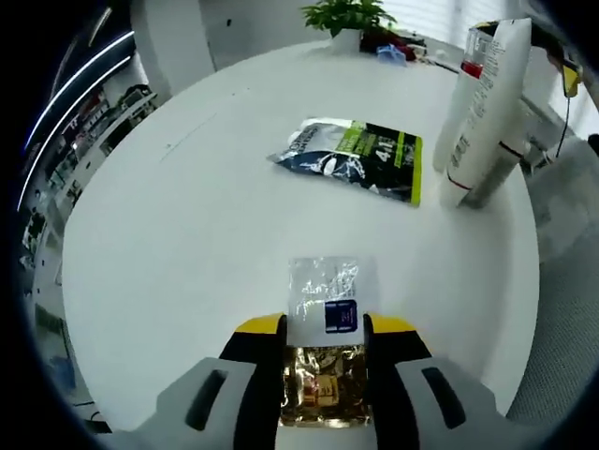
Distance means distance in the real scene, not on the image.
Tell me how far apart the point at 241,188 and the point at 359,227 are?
0.124 metres

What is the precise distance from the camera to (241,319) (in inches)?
4.99

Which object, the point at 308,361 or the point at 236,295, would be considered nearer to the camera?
the point at 308,361

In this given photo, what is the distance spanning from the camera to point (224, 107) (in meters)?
0.320

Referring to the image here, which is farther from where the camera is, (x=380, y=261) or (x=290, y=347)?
(x=380, y=261)

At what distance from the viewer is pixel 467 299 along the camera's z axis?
12.0 cm

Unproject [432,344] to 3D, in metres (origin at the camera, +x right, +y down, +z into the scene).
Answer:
(0.081, 0.082, 0.108)

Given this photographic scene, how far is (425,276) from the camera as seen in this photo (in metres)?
0.134

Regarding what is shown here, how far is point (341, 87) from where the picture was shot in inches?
12.61

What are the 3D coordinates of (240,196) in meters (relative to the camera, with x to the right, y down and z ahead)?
(-0.079, -0.034, 0.185)

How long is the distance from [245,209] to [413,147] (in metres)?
0.202

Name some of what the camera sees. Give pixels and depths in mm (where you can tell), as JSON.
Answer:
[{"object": "white tube", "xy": [487, 103]}, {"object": "small sachet", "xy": [325, 309], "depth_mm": 131}, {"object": "white round table", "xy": [187, 234], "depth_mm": 167}, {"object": "potted plant", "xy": [348, 17]}]

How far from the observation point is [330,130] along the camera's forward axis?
22.7 centimetres

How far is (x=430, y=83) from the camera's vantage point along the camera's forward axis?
0.371 m

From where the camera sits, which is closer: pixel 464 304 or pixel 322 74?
pixel 464 304

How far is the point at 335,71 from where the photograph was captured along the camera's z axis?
394mm

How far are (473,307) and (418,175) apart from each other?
139 millimetres

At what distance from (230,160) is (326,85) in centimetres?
26.9
